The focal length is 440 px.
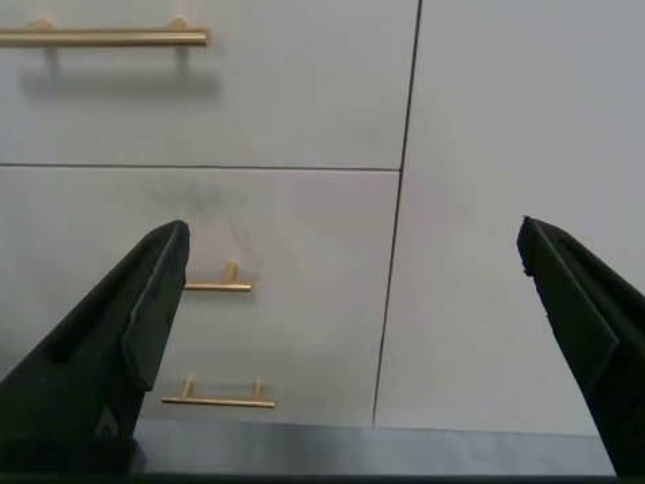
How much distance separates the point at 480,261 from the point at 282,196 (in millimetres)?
196

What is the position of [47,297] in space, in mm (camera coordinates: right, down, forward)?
(-307, 63, 491)

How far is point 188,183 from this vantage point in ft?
1.215

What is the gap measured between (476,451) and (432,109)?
59.4 cm

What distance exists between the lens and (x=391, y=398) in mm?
606

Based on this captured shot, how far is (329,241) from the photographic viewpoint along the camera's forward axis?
40.7 centimetres

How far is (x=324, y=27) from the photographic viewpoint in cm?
28.1

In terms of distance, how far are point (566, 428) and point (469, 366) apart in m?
0.252

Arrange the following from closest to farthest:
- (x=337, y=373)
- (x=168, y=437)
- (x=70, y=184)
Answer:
(x=70, y=184) < (x=337, y=373) < (x=168, y=437)

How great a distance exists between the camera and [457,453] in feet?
2.277

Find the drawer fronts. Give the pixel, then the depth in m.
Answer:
(284, 242), 0.412 m

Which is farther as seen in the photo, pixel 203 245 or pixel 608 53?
pixel 203 245

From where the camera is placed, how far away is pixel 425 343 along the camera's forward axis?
0.512m

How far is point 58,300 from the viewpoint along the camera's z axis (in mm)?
491

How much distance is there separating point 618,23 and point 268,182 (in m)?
0.262

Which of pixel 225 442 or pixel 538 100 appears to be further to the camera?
pixel 225 442

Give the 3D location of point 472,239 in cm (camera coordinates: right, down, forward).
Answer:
(13.6, -0.2, 39.8)

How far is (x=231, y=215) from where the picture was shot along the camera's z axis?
39.2 cm
